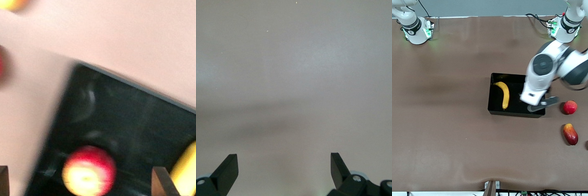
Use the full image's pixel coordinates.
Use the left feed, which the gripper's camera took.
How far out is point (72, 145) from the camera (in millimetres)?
425

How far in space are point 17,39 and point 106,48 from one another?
151mm

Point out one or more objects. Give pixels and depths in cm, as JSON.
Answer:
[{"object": "banana", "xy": [195, 165], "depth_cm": 35.8}, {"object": "apple", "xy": [88, 171], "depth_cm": 36.0}, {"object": "box", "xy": [144, 122], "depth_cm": 39.6}]

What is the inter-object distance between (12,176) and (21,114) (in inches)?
4.87

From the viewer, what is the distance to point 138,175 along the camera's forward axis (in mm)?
418

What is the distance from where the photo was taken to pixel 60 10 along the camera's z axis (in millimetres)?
381

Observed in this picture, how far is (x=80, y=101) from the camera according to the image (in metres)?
0.41

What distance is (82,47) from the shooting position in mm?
388

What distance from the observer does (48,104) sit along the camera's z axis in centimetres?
41.8

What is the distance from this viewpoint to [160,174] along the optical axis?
0.14 metres

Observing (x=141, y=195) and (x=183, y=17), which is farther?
(x=141, y=195)

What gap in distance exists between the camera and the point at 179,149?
396 mm

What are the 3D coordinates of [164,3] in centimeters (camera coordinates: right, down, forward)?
(9.8, -14.1, 35.6)

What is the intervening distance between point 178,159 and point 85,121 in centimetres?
16.4

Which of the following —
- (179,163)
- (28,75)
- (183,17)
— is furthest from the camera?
(28,75)

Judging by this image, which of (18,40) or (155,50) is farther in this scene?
(18,40)

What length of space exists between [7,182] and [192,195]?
310 millimetres

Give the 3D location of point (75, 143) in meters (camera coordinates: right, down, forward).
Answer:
(-0.039, 0.077, 0.423)
